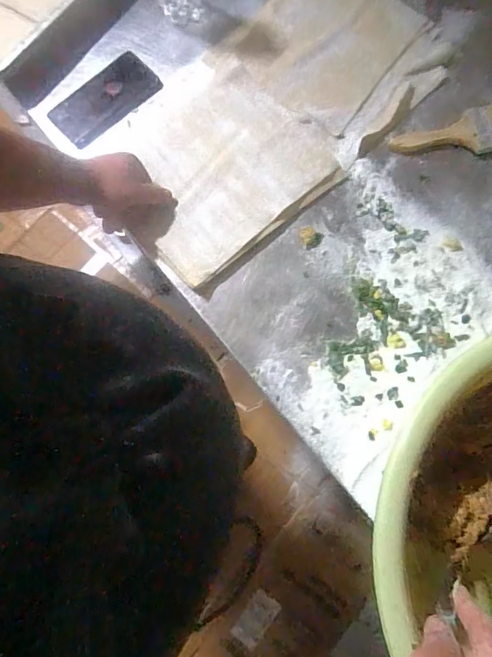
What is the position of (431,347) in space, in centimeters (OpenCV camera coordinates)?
(23.3, 2.3, 57.1)

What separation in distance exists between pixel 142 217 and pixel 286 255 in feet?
0.646

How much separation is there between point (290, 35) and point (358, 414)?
57.3 centimetres

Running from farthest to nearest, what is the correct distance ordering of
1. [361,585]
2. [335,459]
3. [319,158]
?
[361,585], [319,158], [335,459]

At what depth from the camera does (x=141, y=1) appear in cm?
70.6

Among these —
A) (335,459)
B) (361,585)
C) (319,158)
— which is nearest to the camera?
(335,459)

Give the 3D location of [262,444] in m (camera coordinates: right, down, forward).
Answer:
(0.048, 0.323, 1.321)

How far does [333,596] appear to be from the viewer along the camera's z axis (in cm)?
120.1

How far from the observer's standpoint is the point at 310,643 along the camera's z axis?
1159 millimetres

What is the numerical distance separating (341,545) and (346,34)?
45.61 inches

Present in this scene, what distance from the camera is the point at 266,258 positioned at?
633 mm

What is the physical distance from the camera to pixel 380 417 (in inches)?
22.41

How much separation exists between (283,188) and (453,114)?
11.10 inches

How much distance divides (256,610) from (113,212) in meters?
1.091

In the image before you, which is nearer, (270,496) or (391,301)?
(391,301)

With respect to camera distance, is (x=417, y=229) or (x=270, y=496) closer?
(x=417, y=229)

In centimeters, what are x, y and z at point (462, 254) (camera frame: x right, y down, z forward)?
(29.6, -10.2, 61.4)

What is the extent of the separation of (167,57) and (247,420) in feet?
3.038

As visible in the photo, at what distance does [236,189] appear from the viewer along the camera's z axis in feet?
2.099

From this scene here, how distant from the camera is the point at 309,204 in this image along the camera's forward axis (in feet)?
2.092

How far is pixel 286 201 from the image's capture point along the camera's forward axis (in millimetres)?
628

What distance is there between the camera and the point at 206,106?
68.1 cm

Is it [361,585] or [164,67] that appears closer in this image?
[164,67]
